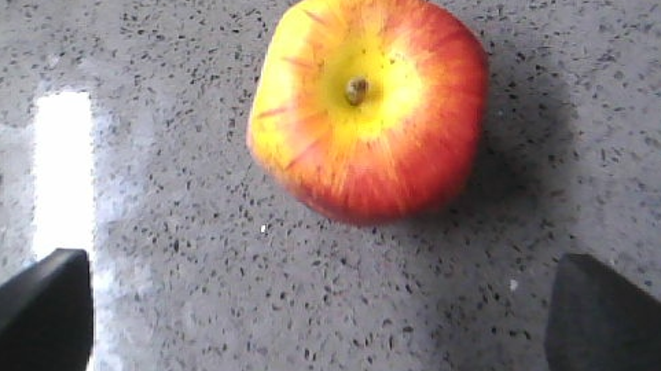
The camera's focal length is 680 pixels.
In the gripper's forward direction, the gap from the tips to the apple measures 6.4 centimeters.
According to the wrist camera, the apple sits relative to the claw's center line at 1.1 centimeters up.
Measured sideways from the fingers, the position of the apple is 1.1 centimeters right.
